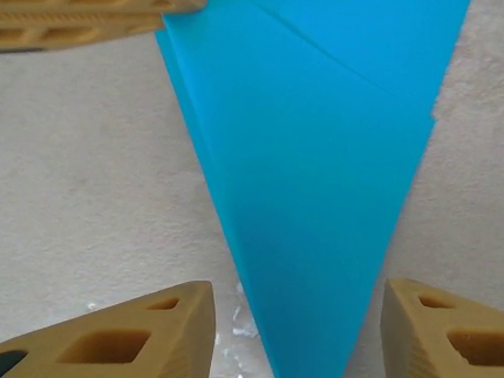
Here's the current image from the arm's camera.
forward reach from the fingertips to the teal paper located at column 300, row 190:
4 cm
